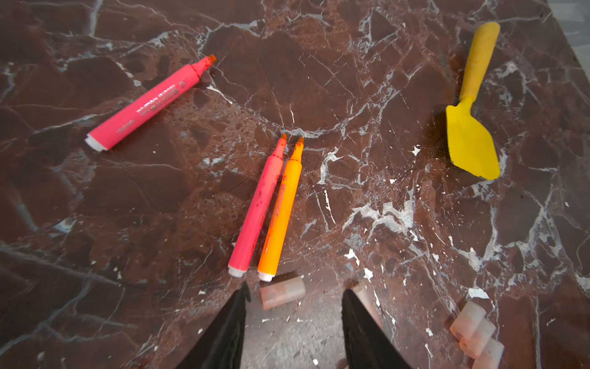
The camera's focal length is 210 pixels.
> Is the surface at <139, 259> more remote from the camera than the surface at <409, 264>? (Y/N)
N
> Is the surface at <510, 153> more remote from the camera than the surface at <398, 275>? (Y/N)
Y
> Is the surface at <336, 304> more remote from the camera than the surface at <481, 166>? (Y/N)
N
